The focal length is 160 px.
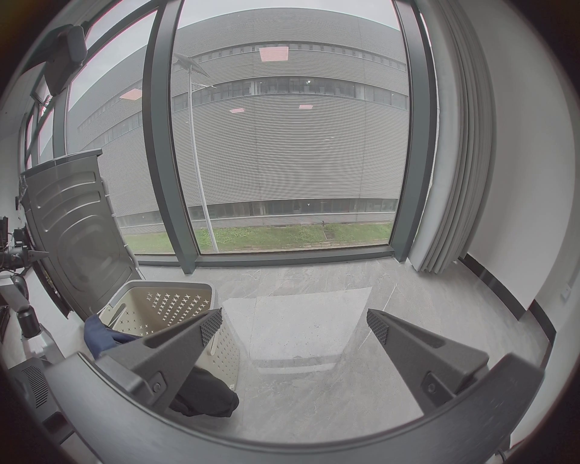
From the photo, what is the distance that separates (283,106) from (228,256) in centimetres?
95.3

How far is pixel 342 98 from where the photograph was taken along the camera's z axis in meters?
0.653

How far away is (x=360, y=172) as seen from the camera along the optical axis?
848mm

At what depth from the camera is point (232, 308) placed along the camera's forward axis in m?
0.705

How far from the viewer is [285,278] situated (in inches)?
35.54

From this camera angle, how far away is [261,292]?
31.71 inches

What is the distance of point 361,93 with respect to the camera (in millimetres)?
636

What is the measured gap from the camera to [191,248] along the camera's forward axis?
36.94 inches

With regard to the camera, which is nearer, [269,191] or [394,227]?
[269,191]

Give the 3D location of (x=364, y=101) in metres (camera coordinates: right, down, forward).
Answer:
(0.404, -0.712, 0.659)

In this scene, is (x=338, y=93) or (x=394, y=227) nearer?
(x=338, y=93)

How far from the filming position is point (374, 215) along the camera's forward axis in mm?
979

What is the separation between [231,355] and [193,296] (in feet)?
0.740

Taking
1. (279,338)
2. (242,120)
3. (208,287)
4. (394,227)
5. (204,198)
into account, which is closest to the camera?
(208,287)

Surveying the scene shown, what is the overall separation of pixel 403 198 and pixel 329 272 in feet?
2.269

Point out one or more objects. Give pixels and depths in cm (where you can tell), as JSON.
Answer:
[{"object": "black garment", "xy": [202, 393]}, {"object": "dark grey washing machine", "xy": [76, 230]}, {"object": "navy garment", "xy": [99, 335]}, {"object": "beige laundry basket", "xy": [151, 295], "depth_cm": 40.2}]

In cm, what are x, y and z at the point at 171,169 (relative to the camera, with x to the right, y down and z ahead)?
(-66.7, -34.9, 72.1)

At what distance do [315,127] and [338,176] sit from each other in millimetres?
304
